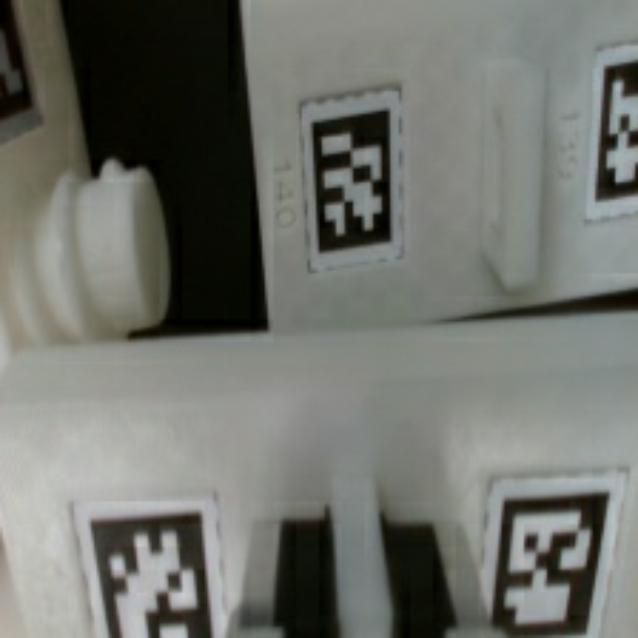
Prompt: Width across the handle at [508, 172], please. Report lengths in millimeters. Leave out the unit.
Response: 15

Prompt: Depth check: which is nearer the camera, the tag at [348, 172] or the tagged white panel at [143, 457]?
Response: tagged white panel

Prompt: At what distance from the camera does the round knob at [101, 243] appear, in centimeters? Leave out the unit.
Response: 9.1

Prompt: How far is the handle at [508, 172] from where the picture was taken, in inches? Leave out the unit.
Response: 4.1

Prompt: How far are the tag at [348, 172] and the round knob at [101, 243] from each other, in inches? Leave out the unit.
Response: 2.3

